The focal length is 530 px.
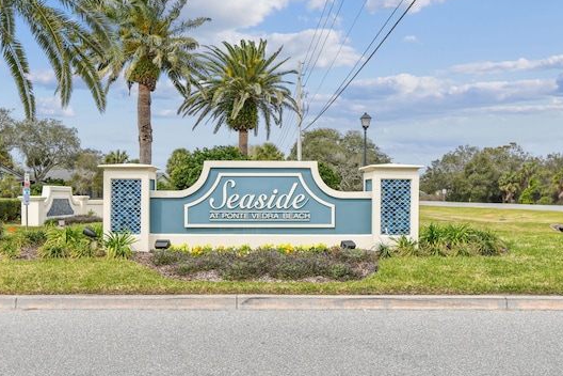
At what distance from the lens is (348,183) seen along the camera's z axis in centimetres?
4279

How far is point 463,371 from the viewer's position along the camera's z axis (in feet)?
15.7

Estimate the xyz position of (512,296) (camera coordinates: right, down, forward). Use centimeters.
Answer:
(329, 155, 764)

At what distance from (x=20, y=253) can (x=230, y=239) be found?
4281mm

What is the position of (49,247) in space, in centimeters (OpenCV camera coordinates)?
(-460, 117, 1025)

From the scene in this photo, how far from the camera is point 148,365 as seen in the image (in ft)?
15.6

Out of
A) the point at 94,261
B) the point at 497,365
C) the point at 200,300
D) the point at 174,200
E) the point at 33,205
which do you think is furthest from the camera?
the point at 33,205

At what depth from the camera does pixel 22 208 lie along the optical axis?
24.1 meters

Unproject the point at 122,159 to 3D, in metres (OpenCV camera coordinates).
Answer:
(-18.10, -3.21, 59.30)

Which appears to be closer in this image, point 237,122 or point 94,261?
point 94,261

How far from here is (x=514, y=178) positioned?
6908cm

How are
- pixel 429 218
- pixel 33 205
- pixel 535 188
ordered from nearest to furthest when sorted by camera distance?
1. pixel 33 205
2. pixel 429 218
3. pixel 535 188

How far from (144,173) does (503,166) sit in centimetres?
7453

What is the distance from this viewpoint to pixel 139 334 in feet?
18.9

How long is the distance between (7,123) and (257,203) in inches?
2703

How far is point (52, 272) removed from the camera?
8492 mm

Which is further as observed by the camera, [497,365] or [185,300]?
[185,300]

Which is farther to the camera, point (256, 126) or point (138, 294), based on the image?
point (256, 126)

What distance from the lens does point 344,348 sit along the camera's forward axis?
5.38 m

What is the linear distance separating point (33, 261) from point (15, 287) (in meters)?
2.17

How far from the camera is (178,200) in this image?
37.9ft

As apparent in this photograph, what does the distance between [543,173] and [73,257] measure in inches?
2692

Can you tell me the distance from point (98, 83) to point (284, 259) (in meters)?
9.04
